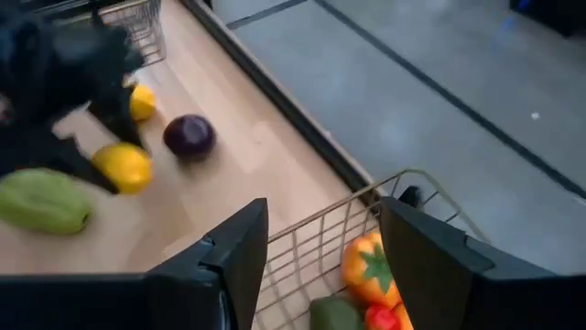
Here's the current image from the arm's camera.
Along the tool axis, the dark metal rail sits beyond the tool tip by 32.7 cm.
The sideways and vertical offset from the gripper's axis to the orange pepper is 6.1 cm to the right and 14.5 cm down.
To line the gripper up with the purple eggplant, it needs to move 14.8 cm to the left.
